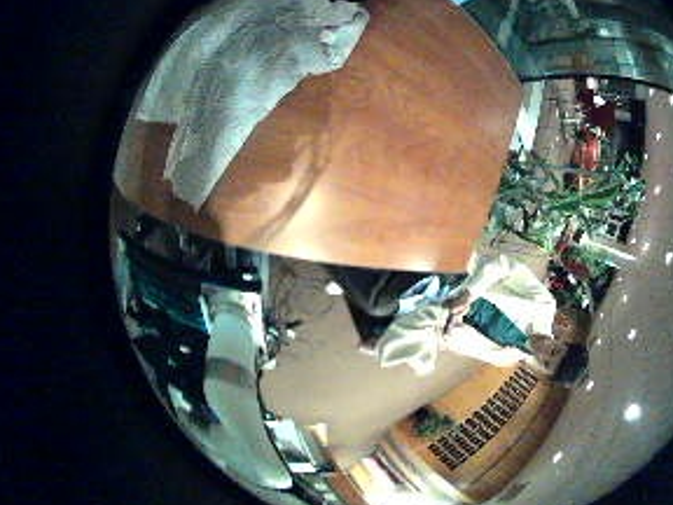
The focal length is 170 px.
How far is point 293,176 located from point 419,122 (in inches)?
8.41

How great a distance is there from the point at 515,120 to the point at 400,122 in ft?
1.255

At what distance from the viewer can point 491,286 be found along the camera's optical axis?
0.566m

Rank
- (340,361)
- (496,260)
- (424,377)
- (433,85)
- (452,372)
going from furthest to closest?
1. (452,372)
2. (424,377)
3. (340,361)
4. (496,260)
5. (433,85)

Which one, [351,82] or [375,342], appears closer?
[351,82]

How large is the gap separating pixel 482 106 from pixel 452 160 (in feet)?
0.535

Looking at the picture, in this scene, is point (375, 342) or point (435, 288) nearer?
point (435, 288)

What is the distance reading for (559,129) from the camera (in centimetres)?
74.3

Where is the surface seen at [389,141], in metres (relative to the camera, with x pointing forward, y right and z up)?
(0.229, 0.066, 0.168)

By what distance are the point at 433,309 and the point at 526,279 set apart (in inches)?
19.52

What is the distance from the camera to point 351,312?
81.5cm

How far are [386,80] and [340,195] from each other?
191mm

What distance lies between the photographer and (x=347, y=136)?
221mm

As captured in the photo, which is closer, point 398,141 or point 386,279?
point 398,141

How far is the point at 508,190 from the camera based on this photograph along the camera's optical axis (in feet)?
1.406

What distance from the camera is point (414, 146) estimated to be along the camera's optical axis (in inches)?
9.21

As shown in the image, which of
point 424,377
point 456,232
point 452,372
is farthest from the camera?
point 452,372

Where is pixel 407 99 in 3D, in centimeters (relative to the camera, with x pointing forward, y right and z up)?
(19.9, 8.5, 24.0)

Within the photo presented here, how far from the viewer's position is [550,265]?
2164 mm

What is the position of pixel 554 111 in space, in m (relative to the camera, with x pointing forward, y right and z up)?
(0.624, 3.152, 2.322)

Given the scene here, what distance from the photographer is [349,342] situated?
1.535m

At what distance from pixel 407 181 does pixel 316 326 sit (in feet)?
4.375

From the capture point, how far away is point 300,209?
257mm
